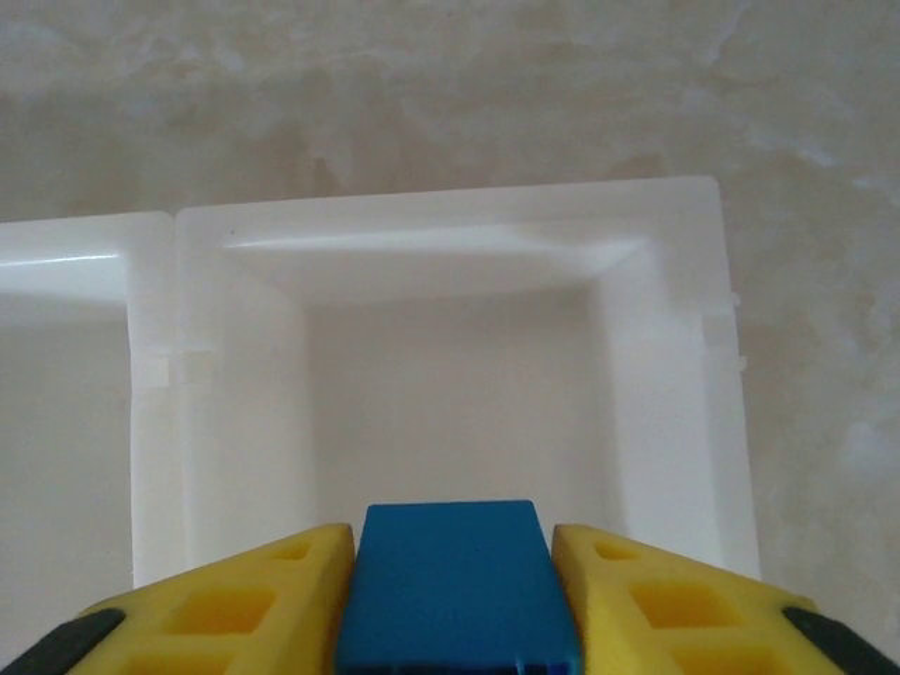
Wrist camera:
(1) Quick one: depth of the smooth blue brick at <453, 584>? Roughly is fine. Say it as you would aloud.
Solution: eight centimetres
